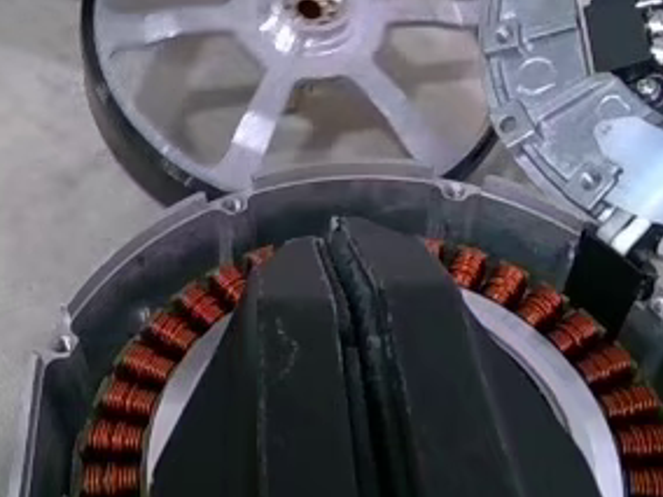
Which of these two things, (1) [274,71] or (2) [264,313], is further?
(1) [274,71]

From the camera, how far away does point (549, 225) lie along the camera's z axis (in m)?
0.138

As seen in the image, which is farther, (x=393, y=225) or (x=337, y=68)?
(x=337, y=68)

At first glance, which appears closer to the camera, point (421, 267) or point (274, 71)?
point (421, 267)

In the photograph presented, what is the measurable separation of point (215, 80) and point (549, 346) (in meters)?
0.097

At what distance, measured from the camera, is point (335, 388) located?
0.068 meters

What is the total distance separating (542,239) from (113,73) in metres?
0.083

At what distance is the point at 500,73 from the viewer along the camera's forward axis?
0.152 m

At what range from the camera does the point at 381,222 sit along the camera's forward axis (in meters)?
0.143

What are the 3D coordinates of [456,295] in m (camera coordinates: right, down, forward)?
(0.010, 0.004, 0.078)

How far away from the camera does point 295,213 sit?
0.141 meters

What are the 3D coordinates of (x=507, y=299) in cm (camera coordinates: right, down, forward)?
(2.5, 0.7, 13.5)

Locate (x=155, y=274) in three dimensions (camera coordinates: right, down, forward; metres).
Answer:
(-0.026, 0.004, 0.137)

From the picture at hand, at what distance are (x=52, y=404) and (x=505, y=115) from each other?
82mm

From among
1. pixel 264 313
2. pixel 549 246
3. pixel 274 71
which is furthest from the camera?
pixel 274 71

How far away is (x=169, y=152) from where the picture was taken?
162 mm

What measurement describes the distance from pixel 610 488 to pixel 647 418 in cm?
1.2

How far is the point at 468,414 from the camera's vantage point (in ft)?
0.217

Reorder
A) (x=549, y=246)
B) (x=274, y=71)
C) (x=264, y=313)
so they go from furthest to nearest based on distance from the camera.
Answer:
(x=274, y=71) > (x=549, y=246) > (x=264, y=313)

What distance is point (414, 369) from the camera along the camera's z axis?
0.069 meters

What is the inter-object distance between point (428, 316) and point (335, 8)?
11.7 centimetres

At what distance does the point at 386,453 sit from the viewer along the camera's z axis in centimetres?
6.4

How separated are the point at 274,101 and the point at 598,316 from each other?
71 mm
